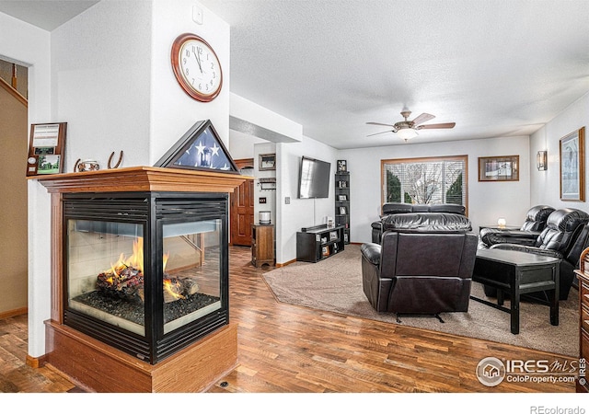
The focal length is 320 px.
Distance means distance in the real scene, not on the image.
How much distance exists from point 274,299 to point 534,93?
401 centimetres

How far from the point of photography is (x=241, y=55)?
2.83 meters

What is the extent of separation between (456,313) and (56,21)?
4.11m

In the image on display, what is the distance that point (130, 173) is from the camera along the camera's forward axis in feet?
5.23

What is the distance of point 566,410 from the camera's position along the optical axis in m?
1.43

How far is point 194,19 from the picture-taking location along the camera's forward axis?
2000 mm

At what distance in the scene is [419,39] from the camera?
2.52 metres

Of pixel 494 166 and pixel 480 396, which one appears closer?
pixel 480 396

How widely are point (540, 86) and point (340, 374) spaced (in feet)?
12.7

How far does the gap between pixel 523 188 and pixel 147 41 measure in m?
7.35

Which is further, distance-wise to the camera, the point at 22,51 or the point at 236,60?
the point at 236,60

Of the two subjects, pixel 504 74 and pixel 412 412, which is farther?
pixel 504 74

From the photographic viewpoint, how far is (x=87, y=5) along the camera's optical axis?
2.00 m

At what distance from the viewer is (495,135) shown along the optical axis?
6.48 metres

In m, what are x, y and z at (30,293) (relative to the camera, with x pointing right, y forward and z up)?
(-1.82, 2.19, -0.59)

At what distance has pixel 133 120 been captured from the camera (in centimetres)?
177

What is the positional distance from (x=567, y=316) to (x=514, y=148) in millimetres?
4625

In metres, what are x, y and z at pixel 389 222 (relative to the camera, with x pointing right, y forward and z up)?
(0.84, 2.80, -0.13)

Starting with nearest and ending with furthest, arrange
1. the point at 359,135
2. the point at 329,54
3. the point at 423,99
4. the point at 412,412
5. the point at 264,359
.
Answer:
the point at 412,412 < the point at 264,359 < the point at 329,54 < the point at 423,99 < the point at 359,135

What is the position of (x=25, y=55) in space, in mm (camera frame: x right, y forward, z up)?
(-1805, 2127, 1015)

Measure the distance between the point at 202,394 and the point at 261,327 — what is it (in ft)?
4.06

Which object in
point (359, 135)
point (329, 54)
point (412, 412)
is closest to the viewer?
point (412, 412)

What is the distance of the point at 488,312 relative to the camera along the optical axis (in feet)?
10.4
